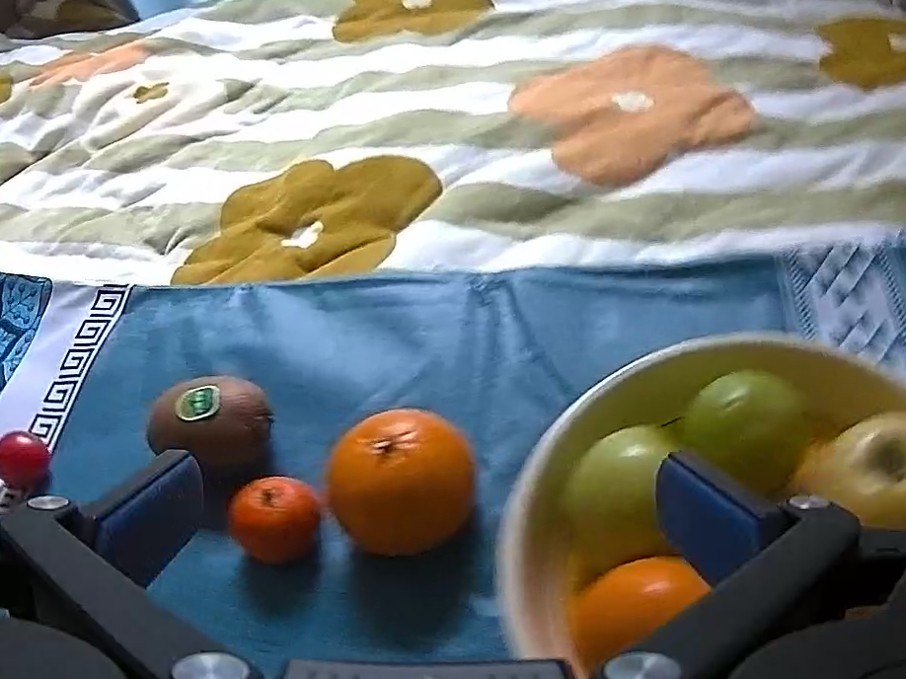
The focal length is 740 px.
- the bowl @ (844, 388) camera depth (centimeters): 28
- grip width for the large orange @ (400, 478) (centimeters): 6
